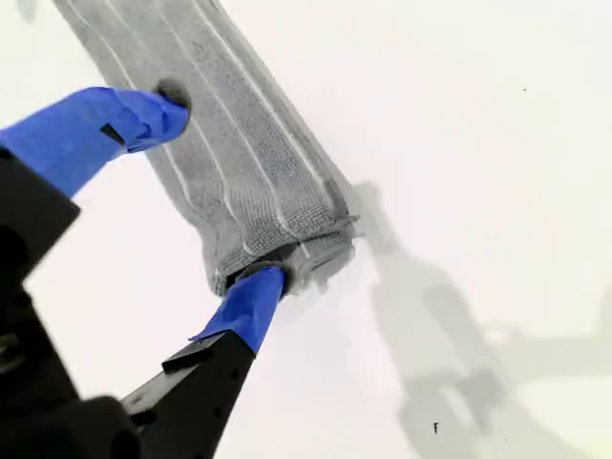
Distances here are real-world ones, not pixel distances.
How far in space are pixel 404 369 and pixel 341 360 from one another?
0.03 m

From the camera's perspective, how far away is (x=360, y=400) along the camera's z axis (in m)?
0.20

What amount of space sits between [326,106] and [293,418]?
0.16 m

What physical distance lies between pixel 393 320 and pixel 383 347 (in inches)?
0.55

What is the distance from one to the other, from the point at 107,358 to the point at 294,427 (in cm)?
15.6

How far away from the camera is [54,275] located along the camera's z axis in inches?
12.86

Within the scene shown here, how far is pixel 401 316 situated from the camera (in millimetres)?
189

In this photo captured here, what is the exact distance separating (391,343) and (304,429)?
69 millimetres

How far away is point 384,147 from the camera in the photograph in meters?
0.18

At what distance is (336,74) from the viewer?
18.9 cm

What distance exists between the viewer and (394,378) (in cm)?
19.4

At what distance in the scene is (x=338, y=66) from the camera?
188 millimetres

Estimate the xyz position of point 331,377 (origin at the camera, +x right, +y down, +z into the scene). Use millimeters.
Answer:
(11, 72, 210)

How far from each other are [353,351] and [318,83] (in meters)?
0.12

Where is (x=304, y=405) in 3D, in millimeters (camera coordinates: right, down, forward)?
(-2, 89, 219)

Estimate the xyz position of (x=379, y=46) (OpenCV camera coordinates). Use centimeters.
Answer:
(2.9, -7.5, 17.9)

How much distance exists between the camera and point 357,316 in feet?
0.66

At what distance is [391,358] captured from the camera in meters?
0.19
